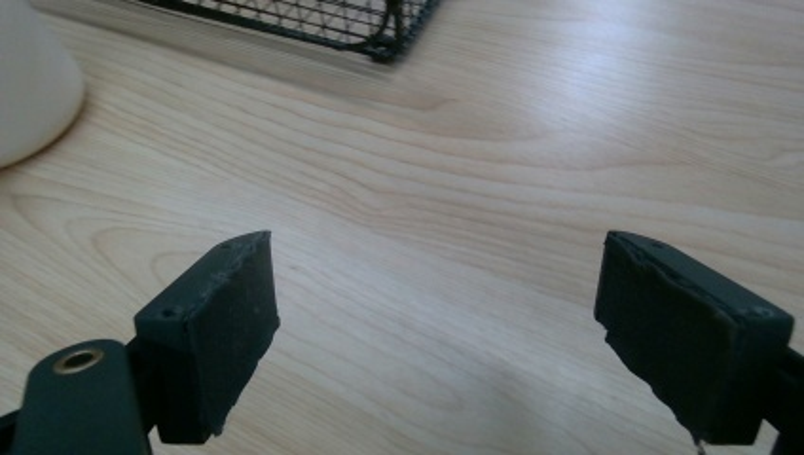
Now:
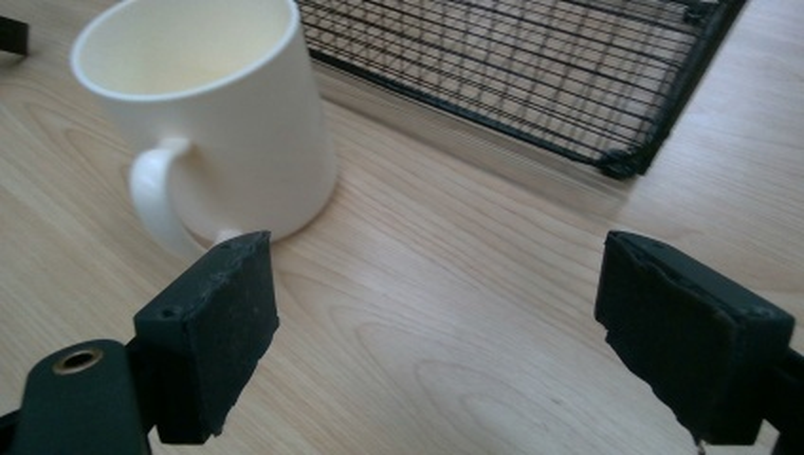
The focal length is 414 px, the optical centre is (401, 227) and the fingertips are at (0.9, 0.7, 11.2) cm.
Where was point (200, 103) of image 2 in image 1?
out of view
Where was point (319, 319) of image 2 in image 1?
[52, 234]
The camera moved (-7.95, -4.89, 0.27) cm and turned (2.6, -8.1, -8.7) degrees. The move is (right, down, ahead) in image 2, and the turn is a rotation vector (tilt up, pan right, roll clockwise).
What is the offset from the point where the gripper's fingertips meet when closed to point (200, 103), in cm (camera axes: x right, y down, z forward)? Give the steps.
Same point in image 1: out of view, so can't triangulate
Depth by eye: about 13.1 cm
Right of the camera = (x - centre x) * depth / focal length = (200 - 401) * 13.1 / 414 = -6.4 cm
Down from the camera = (y - centre y) * depth / focal length = (103 - 227) * 13.1 / 414 = -3.9 cm
From the fingertips = (right, down, depth) - fingertips = (-6.4, -3.9, 13.1) - (0.9, 0.7, 11.2) = (-7.3, -4.6, 1.9) cm
Between the fingers? no
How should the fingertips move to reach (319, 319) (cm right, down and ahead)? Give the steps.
Same point in image 1: (52, 234)
Lens distortion: small
With the camera's turn undone = (52, 234) rotated by (-2.6, 8.1, 8.7) degrees = (143, 208)
Parallax in x = 143 - 319 = -176 px
Pixels from centre = 143 - 401 = -258 px
Depth = (focal length * move right - pixels from centre * move ahead) / parallax = (414 * (-7.95) - (-258) * 0.27) / (-176) = (-3291.3 - (-69.66)) / (-176) = -3221.64 / (-176) = 18.3 cm
Right of the camera = (x - centre x) * depth / focal length = (319 - 401) * 18.3 / 414 = -3.6 cm
Down from the camera = (y - centre y) * depth / focal length = (319 - 227) * 18.3 / 414 = 4.1 cm
From the fingertips = (right, down, depth) - fingertips = (-3.6, 4.1, 18.3) - (0.9, 0.7, 11.2) = (-4.5, 3.4, 7.1) cm
Between the fingers? no
